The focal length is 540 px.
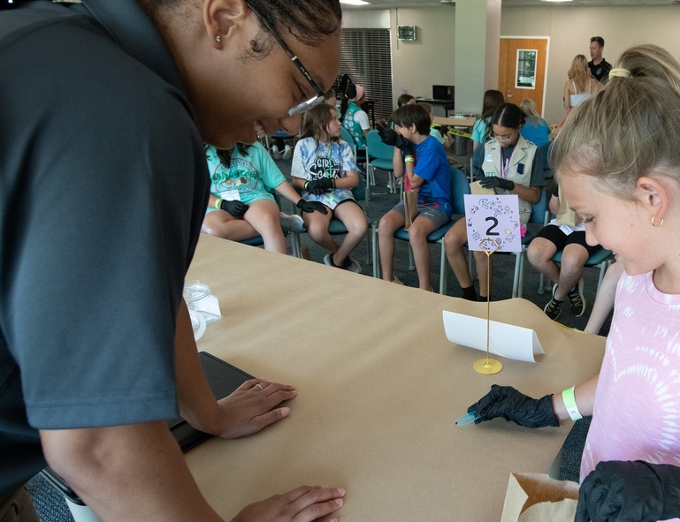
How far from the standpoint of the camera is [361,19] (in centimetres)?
1204

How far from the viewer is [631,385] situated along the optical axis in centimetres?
80

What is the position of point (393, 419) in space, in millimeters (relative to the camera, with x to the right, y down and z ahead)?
(99, 293, 975)

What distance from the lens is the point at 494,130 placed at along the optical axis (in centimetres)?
327

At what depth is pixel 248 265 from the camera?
183 cm

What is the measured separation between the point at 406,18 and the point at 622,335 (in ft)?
38.4

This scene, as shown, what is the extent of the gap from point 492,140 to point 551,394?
8.96ft

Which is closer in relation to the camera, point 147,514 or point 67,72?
point 67,72

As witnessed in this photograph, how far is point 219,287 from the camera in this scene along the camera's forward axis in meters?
1.64

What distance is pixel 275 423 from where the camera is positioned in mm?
987

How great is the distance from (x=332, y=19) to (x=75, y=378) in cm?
49

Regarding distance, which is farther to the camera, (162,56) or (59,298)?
(162,56)

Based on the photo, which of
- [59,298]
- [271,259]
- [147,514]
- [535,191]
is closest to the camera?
[59,298]

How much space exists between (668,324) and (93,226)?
2.46 ft

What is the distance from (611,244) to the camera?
0.78 metres

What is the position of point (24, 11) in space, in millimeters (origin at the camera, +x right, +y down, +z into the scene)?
(-283, -224, 507)

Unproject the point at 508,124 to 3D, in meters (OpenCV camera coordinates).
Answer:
(1.01, -0.81, 3.22)

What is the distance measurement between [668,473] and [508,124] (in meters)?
2.85

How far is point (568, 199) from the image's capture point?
2.79 ft

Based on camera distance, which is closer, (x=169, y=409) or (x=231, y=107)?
(x=169, y=409)

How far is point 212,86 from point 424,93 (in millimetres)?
11768

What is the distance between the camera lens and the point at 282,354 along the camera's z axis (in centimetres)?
123

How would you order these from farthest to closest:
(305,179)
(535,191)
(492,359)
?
(305,179)
(535,191)
(492,359)
